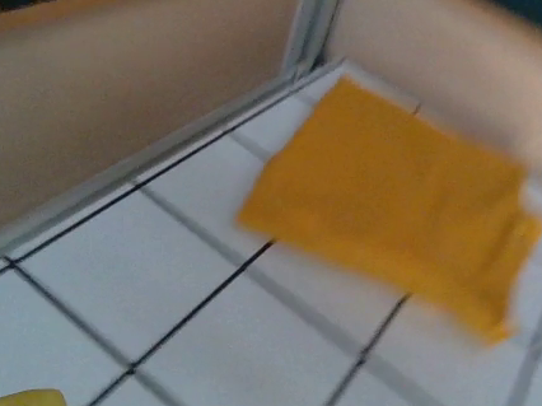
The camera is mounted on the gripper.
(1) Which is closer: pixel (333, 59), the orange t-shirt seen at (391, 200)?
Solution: The orange t-shirt seen at (391, 200).
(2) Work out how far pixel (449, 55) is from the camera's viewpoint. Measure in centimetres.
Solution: 50.9 cm.
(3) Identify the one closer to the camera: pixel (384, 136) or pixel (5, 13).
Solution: Pixel (5, 13).
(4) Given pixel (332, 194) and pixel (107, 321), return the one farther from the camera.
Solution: Pixel (332, 194).
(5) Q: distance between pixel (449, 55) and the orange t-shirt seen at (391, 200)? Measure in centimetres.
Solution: 20.3 cm.
